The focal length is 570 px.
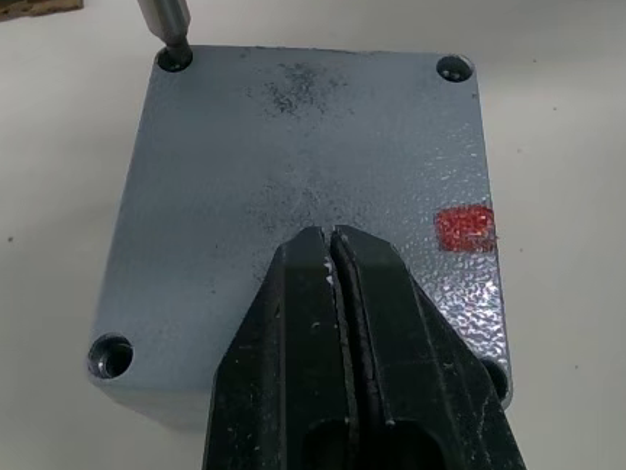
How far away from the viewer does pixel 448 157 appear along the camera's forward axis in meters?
0.116

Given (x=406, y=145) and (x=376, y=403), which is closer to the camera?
(x=376, y=403)

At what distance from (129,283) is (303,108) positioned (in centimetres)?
5.1

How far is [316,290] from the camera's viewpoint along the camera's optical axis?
75mm

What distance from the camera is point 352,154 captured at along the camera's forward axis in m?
0.115

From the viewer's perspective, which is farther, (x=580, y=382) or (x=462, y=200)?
(x=580, y=382)

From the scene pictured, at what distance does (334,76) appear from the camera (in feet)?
0.408

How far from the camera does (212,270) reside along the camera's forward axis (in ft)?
0.335

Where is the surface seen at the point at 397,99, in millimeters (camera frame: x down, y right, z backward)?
(-29, 18, -122)

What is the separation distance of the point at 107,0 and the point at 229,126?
130 millimetres

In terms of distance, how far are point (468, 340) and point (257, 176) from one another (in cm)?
4.9

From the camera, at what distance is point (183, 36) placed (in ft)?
0.405

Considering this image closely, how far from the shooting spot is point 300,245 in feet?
0.296

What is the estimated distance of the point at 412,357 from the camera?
0.217ft

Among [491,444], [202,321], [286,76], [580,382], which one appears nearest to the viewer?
[491,444]

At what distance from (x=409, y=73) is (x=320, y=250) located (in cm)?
5.6

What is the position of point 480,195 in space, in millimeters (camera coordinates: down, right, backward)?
(-8, 32, -112)

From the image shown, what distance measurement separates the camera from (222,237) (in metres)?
0.106

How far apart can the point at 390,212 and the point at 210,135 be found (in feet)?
0.131

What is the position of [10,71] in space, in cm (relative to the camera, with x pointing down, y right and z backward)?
(-5.8, -10.8, -19.4)

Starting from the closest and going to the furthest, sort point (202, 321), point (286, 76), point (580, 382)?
point (202, 321) < point (286, 76) < point (580, 382)

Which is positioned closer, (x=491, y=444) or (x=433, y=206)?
(x=491, y=444)
